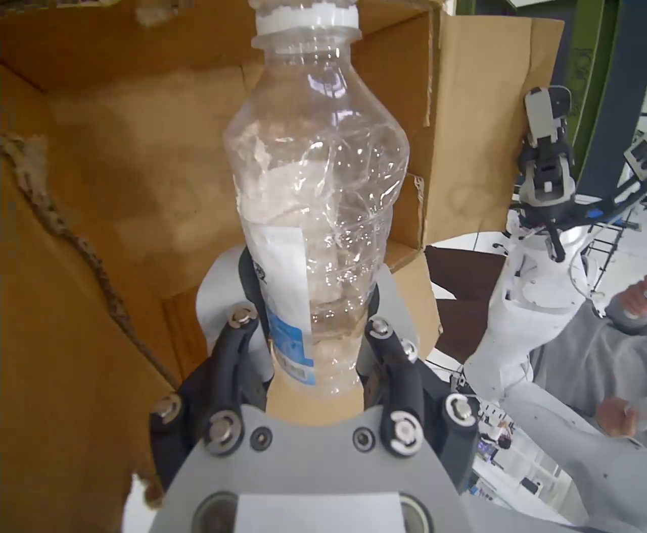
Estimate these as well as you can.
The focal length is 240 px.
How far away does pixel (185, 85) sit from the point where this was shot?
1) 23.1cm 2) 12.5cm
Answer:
1
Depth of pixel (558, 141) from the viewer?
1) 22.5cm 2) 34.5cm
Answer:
1
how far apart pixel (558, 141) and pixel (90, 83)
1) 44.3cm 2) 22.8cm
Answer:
1
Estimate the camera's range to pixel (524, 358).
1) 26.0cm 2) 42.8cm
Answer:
2
